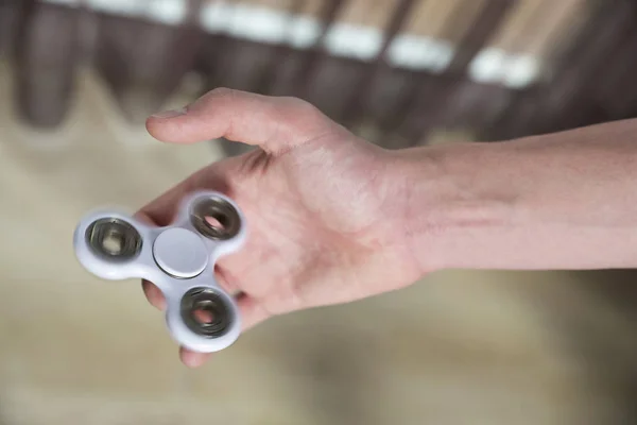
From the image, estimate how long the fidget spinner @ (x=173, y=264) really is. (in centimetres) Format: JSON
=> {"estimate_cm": 7.5}
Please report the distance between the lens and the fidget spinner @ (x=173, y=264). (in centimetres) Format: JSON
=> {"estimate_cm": 43.2}
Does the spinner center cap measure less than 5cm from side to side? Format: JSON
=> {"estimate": true}
